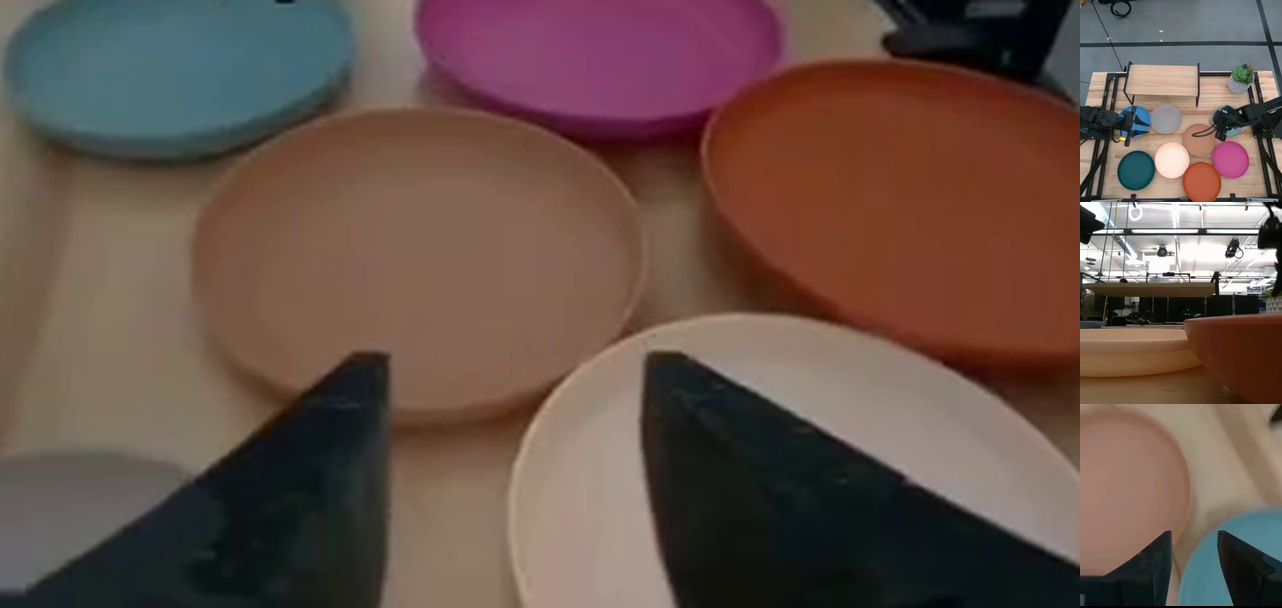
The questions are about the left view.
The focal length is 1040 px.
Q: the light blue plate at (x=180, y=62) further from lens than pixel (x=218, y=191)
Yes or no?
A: Yes
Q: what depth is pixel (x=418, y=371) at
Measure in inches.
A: 15.4 in
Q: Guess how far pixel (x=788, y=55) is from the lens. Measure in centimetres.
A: 59.0 cm
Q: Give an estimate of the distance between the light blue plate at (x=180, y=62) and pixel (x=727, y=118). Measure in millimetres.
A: 292 mm
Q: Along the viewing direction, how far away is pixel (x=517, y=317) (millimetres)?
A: 414 mm
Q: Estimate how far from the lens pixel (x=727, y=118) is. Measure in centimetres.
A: 49.1 cm
